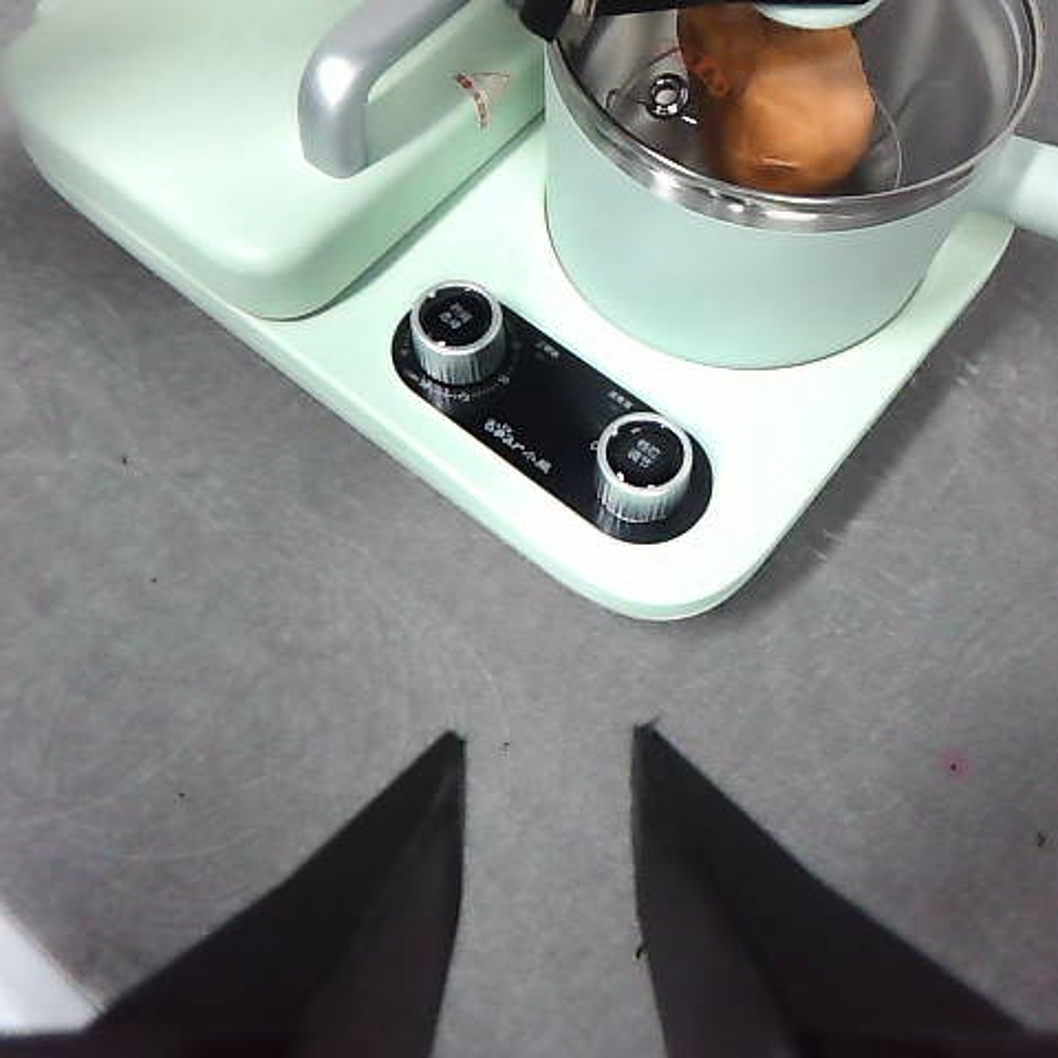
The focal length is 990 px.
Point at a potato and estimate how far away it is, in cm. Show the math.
Location: (772, 104)
Edges: (695, 99), (873, 99)
Size in pixels = 873 - 695 = 178 px
Real size ~ 6.0 cm
Depth = focal length * real size / size in pixels = 990 * 6.0 / 178 = 33.4 cm
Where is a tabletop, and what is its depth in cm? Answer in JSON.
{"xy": [106, 664], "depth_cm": 38.0}
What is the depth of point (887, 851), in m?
0.35
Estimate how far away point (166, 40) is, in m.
0.39
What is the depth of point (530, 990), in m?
0.33
